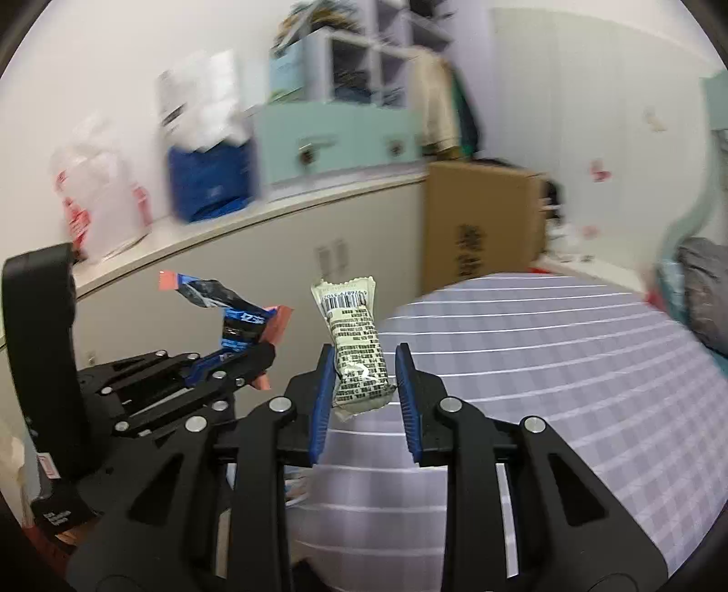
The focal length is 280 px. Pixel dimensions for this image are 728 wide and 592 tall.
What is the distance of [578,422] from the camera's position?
174 mm

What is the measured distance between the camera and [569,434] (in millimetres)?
166

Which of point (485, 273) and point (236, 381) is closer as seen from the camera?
point (236, 381)

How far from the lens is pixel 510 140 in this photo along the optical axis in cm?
131.6

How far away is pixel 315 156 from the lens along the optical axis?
799 mm

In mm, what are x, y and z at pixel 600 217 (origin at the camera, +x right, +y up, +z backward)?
(1307, 350, -1121)

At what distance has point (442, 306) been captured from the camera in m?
0.361

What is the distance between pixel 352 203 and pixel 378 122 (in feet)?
1.230

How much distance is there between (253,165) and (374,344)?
778 mm

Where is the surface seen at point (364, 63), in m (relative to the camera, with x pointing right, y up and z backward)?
(-0.004, 0.857, -0.862)

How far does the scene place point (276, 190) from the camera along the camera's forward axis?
76.4 cm

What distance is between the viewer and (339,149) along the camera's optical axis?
2.828 ft

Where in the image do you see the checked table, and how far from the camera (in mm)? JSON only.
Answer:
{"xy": [568, 364], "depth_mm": 239}

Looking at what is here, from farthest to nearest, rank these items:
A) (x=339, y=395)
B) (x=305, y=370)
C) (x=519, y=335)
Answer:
1. (x=305, y=370)
2. (x=519, y=335)
3. (x=339, y=395)

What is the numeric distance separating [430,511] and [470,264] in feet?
3.397

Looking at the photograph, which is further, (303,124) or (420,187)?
(420,187)

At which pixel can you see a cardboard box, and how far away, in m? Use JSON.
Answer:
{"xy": [478, 227], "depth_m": 0.990}

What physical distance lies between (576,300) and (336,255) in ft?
2.221

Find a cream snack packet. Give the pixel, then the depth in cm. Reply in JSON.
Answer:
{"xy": [356, 345], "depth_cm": 12.5}

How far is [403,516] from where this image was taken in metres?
0.136
